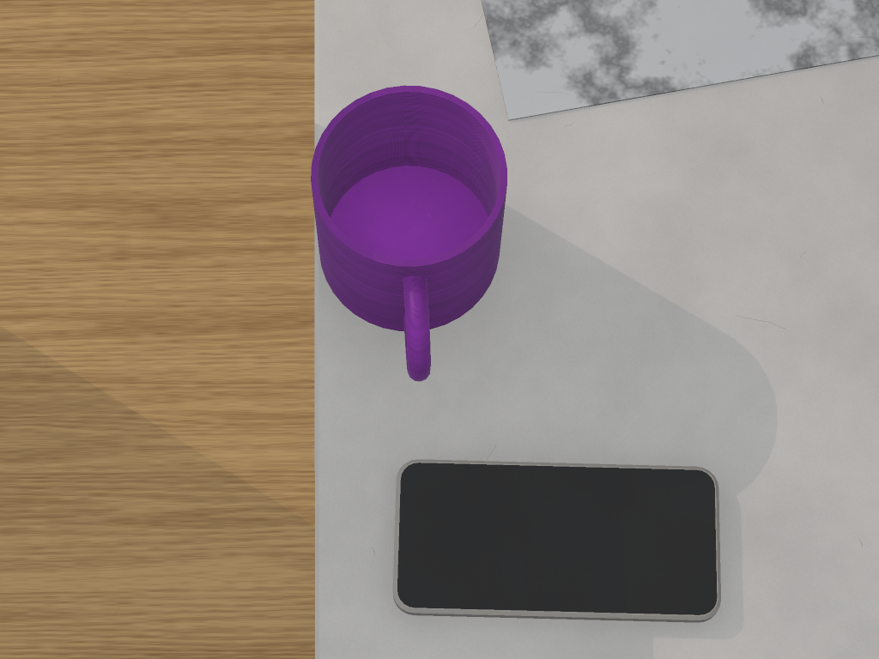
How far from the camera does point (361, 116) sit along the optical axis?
35.35 inches

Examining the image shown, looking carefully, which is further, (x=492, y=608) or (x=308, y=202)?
(x=308, y=202)

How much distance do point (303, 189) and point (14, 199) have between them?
271 mm

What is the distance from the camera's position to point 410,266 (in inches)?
33.97

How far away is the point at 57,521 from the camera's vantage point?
6.059 ft

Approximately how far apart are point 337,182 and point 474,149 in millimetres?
66

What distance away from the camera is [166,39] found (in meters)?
2.00

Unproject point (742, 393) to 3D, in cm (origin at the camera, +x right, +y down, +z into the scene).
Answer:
(13.6, 2.9, 93.4)

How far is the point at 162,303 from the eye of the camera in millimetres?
1915

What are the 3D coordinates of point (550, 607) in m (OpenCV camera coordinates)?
(0.048, 0.119, 0.893)

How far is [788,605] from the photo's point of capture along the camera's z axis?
90.3 centimetres

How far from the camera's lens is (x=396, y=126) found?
921 mm

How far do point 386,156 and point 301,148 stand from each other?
1027 mm

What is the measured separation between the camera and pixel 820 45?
3.247ft

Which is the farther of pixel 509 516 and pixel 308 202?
pixel 308 202

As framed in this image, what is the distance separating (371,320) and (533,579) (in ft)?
0.46

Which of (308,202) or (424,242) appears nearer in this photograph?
(424,242)
